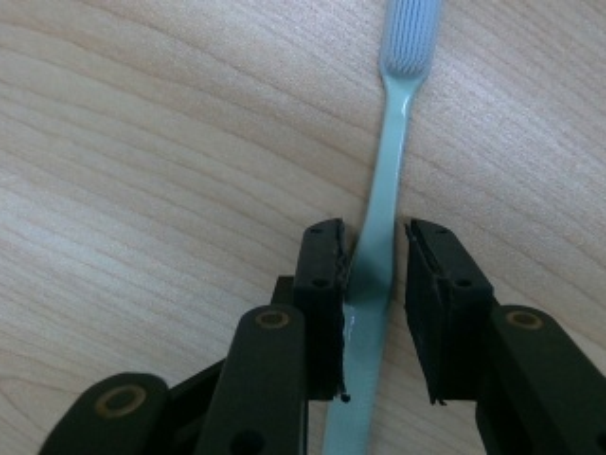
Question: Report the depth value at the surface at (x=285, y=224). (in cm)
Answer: 11.3 centimeters

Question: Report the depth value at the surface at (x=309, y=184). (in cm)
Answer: 10.9 centimeters

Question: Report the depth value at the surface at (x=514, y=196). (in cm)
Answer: 10.3 centimeters

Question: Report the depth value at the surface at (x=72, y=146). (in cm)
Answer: 11.6 centimeters

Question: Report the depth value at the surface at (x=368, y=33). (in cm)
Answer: 9.9 centimeters

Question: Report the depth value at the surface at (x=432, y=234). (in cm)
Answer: 8.5 centimeters

